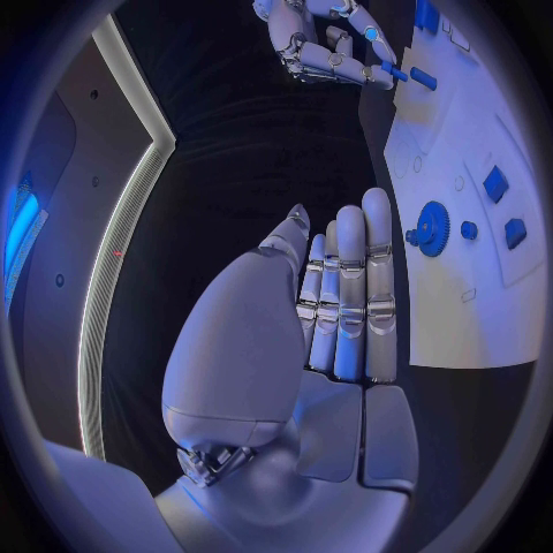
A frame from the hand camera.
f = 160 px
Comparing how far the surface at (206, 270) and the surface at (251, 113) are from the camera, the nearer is the surface at (206, 270).
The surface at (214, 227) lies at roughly 0.790 m from the camera.
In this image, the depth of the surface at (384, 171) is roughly 0.304 m.
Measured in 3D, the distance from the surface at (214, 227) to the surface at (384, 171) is 0.781 m.
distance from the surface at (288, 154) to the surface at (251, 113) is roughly 0.572 m
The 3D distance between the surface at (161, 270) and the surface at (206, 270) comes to 0.379 m.
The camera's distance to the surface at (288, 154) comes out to 0.804 m.
